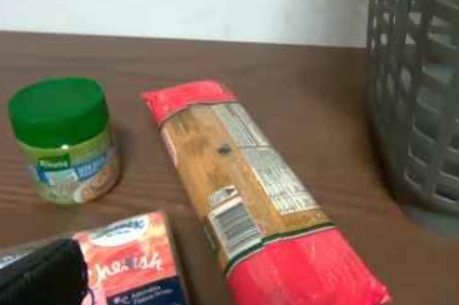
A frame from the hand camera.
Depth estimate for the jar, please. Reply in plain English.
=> The depth is 29.0cm.
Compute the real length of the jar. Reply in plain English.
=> It comes to about 10.0cm.
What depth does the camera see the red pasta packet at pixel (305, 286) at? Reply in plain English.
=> Somewhere near 23.9cm.
